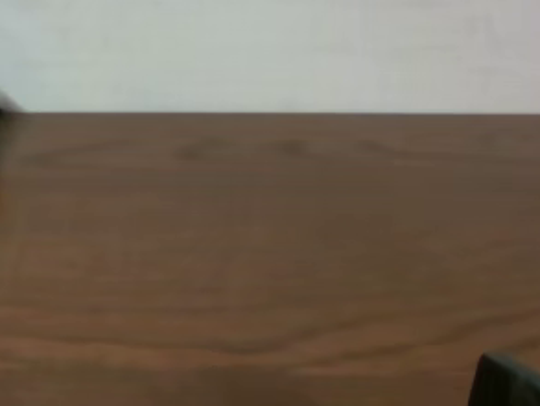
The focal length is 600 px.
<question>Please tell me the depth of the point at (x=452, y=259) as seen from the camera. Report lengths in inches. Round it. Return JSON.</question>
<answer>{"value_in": 17}</answer>
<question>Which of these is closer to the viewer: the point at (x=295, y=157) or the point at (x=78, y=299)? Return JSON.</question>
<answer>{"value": "point at (x=78, y=299)"}</answer>
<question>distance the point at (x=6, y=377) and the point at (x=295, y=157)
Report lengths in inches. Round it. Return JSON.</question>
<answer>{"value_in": 12}</answer>
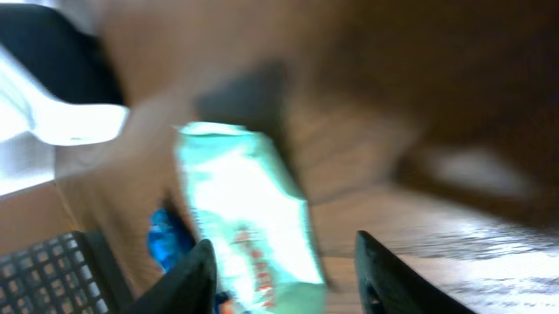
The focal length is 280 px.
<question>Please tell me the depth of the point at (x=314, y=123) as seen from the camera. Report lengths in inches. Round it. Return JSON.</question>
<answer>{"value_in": 5}</answer>
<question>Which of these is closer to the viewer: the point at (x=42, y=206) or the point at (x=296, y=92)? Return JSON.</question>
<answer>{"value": "point at (x=296, y=92)"}</answer>
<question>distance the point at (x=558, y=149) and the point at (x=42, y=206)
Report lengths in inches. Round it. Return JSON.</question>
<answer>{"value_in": 45}</answer>
